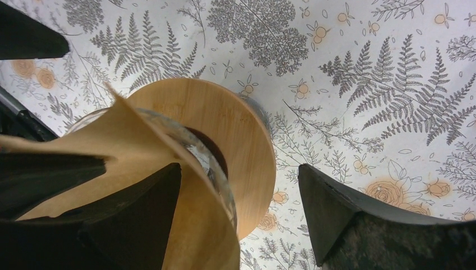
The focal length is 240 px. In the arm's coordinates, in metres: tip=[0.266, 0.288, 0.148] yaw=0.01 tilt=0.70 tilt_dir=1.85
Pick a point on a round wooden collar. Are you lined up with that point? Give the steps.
Round wooden collar: pixel (192, 100)
Spot straight below the gripper: (239, 166)
Gap right in the picture ≈ -0.029 m
Gap up in the picture ≈ 0.040 m
Picture right, in the arm's axes = (cos(yaw), sin(yaw)) = (cos(0.01), sin(0.01)) = (1.000, 0.010)
Picture up, in the arm's axes = (-sin(yaw), cos(yaw)) = (-0.010, 1.000)
Move = gap right × picture right + gap up × picture up = -0.029 × (1.000, 0.010) + 0.040 × (-0.010, 1.000) = (-0.029, 0.040) m
New position = tip + move = (0.266, 0.288) + (-0.029, 0.040) = (0.237, 0.328) m
Distance to move = √((-0.029)² + 0.040²) = 0.049 m
Lined up (within 0.02 m)? 0.049 ≥ 0.02, so no
